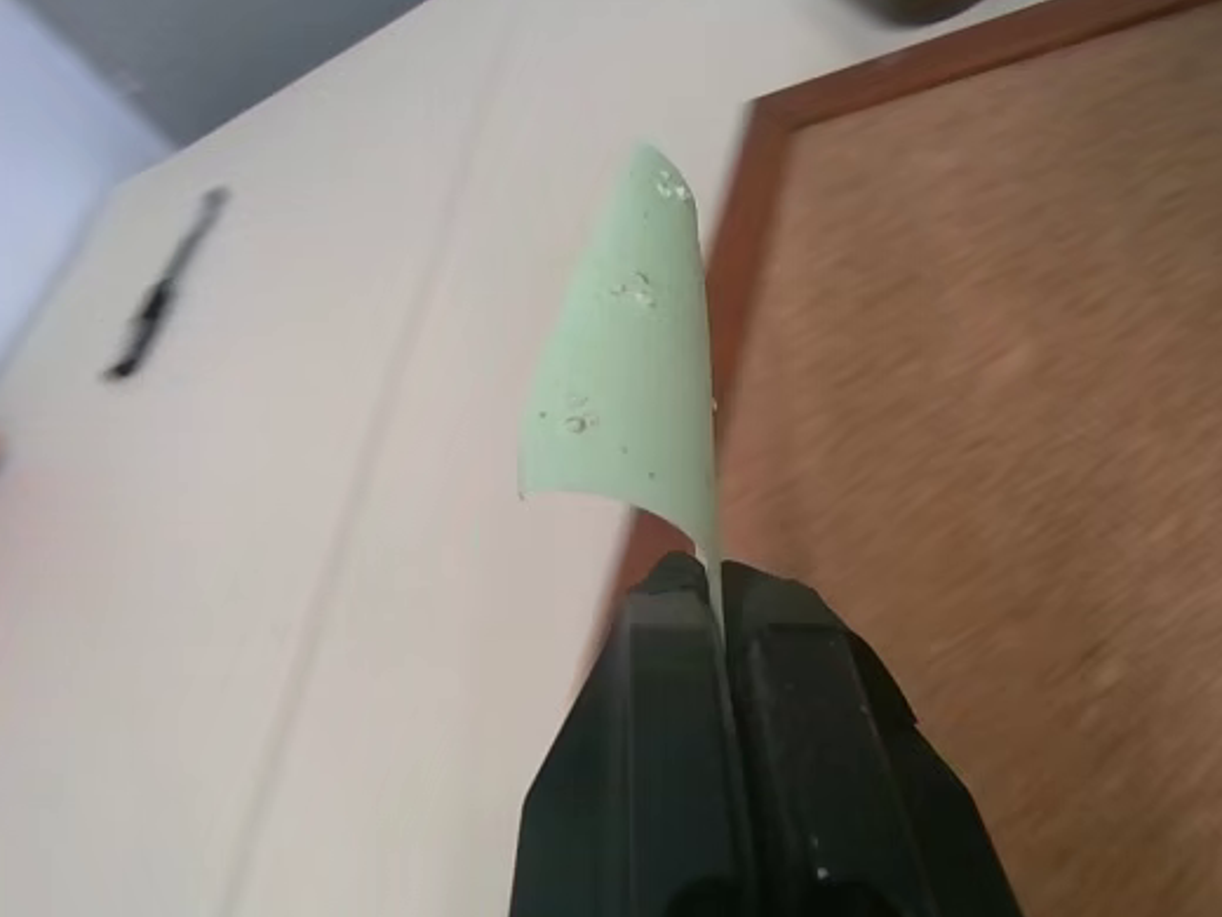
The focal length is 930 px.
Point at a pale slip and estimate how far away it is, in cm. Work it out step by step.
Position in the image: (623, 346)
Edge pixels: (533, 385), (711, 378)
Apparent size = √((711 − 533)² + (385 − 378)²) = 178 px
True size ≈ 2.2 cm
Depth = focal length × true size ÷ apparent size = 930 × 2.2 ÷ 178 = 11.5 cm
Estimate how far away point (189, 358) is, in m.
0.416
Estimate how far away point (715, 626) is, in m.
0.079
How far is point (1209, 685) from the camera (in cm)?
12.9
